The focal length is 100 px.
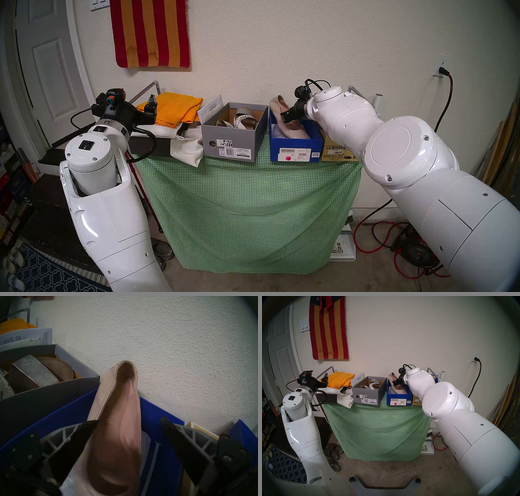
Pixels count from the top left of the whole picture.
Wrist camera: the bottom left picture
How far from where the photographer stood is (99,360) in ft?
0.907

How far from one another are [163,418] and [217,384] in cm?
15.0

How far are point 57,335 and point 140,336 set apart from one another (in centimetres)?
31.2

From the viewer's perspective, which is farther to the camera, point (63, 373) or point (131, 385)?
point (63, 373)

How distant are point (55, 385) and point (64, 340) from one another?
284 mm

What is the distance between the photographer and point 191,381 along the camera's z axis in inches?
7.63

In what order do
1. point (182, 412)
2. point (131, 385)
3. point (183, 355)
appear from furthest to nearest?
point (182, 412) > point (183, 355) > point (131, 385)

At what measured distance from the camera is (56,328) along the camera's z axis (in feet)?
0.979

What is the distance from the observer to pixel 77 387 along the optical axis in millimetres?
150

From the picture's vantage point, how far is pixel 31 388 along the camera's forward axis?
0.140 metres

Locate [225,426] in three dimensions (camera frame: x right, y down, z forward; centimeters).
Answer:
(22.1, 7.0, 19.5)

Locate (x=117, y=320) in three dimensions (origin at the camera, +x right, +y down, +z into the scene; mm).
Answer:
(-26, -165, 204)

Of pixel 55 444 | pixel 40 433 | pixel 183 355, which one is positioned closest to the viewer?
pixel 55 444

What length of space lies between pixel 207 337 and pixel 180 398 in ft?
0.430

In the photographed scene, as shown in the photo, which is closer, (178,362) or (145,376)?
(178,362)

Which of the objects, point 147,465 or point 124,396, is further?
point 147,465

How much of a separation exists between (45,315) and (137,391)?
18.74 inches

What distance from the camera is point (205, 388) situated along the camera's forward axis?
187 mm

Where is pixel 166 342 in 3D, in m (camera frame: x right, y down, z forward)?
(0.072, -0.101, 0.183)

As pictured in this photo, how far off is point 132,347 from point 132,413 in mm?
152

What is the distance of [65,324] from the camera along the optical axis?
0.893ft

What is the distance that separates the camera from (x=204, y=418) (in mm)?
214

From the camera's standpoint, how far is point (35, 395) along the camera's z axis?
102mm
